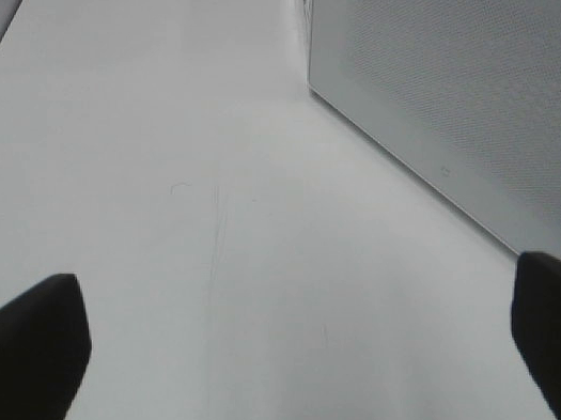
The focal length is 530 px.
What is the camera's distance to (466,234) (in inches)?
17.13

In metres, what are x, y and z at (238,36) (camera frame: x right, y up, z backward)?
(-0.049, 0.203, -0.608)

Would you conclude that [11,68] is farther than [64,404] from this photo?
Yes

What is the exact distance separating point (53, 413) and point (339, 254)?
0.327 metres

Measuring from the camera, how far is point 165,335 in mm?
386

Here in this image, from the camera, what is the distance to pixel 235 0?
0.656 meters

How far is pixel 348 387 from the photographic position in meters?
0.361

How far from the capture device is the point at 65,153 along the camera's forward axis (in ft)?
1.625

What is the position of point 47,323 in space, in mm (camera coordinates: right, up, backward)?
(-45, -22, -107)

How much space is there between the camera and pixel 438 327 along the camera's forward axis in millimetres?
386

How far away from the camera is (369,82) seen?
46.0 centimetres

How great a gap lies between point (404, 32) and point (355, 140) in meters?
0.131

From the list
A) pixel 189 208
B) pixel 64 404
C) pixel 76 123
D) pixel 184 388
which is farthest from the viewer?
pixel 76 123

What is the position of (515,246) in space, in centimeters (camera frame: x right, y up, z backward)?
(18.6, -2.9, -41.6)

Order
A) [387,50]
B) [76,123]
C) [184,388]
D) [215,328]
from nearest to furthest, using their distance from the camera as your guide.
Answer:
[184,388], [215,328], [387,50], [76,123]

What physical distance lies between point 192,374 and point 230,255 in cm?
9.5

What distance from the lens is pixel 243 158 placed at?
0.490m

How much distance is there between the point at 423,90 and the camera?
0.409 metres

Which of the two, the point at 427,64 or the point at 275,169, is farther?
the point at 275,169

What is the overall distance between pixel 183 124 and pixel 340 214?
0.184 metres

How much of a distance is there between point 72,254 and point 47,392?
0.341m

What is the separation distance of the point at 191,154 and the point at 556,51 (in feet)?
1.028

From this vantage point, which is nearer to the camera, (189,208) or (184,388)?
(184,388)
